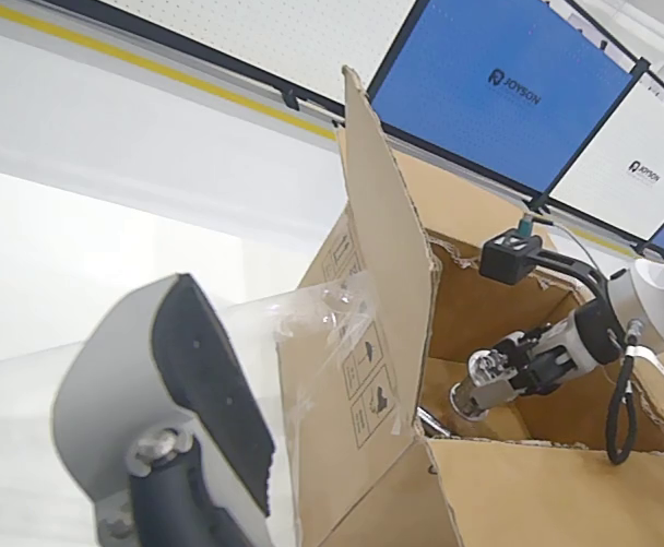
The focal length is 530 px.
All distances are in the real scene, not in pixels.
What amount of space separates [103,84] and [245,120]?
1.655 ft

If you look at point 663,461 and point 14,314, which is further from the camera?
point 14,314

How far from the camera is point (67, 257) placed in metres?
0.50

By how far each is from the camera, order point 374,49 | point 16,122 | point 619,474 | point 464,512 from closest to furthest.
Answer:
point 464,512, point 619,474, point 16,122, point 374,49

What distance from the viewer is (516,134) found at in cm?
285.0

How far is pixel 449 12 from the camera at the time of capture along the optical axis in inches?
92.30

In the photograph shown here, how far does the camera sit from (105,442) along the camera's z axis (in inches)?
3.60

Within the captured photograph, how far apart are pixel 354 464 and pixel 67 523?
173mm

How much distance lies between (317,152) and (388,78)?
21.58 inches

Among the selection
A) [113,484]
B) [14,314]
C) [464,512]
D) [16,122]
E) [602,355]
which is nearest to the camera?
[113,484]

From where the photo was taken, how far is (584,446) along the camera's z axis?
0.47 m

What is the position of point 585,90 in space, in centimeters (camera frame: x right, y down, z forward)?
(139.3, -104.2, 270.5)

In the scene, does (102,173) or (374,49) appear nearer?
(102,173)

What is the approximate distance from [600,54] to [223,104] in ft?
6.33

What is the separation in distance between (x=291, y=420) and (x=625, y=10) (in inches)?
281.89

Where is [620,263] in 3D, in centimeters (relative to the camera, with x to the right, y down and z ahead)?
(196.0, -7.5, 326.9)

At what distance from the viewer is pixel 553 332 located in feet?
1.35

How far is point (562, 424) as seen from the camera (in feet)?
1.74

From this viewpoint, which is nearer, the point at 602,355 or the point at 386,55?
the point at 602,355

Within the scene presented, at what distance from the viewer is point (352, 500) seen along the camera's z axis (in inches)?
13.11

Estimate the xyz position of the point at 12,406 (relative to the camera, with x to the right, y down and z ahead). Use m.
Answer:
(-0.206, 0.087, 0.387)

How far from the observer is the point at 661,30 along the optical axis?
5545 millimetres

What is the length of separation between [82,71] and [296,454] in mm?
1921
